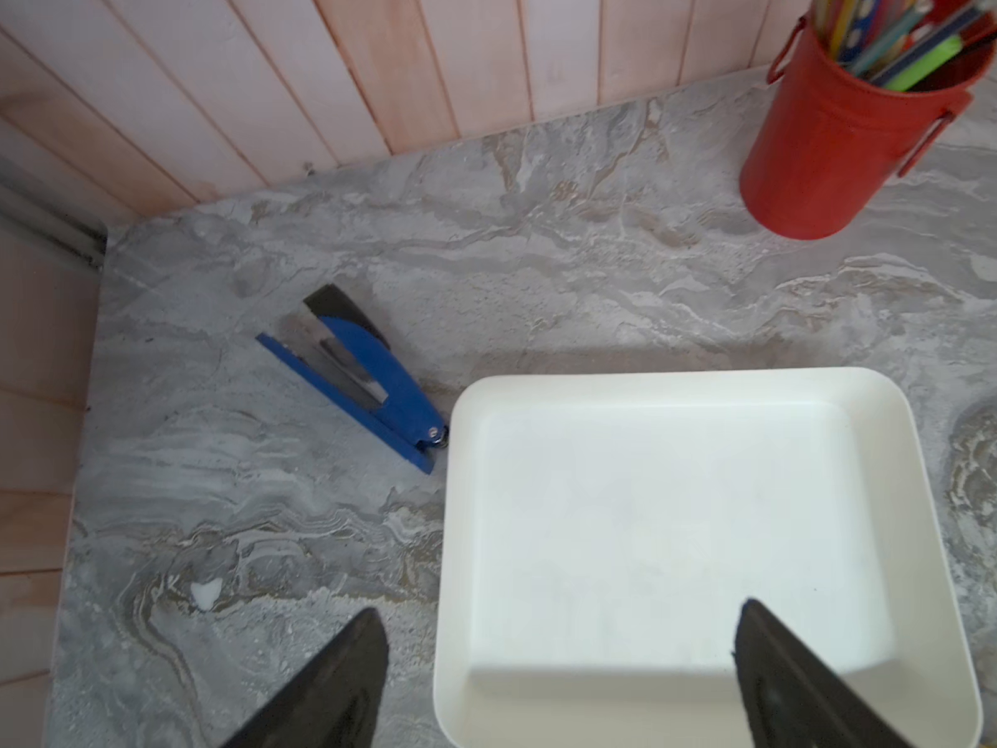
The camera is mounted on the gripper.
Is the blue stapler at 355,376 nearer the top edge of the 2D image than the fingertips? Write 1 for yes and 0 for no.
1
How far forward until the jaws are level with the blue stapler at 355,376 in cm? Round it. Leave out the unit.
19
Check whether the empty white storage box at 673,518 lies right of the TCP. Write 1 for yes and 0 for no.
1
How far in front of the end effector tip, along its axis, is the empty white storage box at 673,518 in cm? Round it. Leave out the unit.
14
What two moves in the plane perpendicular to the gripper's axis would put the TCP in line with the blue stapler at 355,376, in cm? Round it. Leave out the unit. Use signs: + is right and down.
[-14, 4]
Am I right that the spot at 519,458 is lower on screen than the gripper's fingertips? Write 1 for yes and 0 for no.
0
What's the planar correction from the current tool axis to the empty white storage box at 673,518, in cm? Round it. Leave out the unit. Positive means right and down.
[7, 10]
